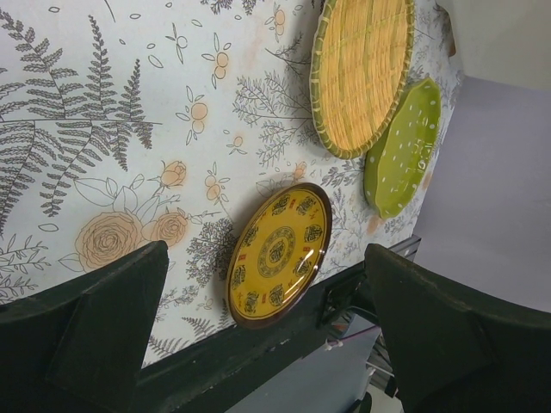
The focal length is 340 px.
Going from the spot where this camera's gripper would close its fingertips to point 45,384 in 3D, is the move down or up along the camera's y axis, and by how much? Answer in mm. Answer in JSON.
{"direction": "down", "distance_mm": 18}

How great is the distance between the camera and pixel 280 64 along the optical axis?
0.26 metres

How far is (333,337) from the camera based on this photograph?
1.814 ft

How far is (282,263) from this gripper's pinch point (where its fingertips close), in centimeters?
20.5

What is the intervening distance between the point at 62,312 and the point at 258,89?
212 mm

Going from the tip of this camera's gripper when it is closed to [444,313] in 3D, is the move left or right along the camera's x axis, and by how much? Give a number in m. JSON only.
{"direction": "right", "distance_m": 0.044}

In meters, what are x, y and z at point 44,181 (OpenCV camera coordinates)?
(-0.111, -0.014, 0.165)

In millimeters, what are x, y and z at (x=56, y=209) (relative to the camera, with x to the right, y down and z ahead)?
(-110, 0, 174)

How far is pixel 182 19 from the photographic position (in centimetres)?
18.9

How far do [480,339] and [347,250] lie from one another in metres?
0.42

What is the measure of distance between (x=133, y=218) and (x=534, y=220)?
0.69 meters

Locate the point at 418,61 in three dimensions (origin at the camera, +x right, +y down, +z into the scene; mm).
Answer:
(198, -196, 442)

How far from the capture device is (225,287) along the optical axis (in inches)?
10.73

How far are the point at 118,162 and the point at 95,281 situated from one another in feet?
0.36

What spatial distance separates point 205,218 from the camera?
0.834ft

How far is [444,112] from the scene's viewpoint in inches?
23.59

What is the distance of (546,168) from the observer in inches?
23.07

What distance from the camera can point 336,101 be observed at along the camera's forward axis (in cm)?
31.0

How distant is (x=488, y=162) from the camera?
0.64 meters

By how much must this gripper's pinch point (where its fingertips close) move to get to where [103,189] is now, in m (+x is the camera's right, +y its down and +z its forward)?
(-0.091, -0.029, 0.040)

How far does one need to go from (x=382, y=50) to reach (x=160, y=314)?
1.060ft

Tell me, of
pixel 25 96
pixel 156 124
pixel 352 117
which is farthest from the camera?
pixel 352 117

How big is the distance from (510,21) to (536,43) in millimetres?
43

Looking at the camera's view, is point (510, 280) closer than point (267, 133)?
No

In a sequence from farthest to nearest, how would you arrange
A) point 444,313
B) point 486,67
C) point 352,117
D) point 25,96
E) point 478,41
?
point 486,67 > point 478,41 > point 352,117 > point 25,96 > point 444,313

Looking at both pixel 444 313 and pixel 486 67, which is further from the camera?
pixel 486 67

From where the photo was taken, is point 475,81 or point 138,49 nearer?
point 138,49
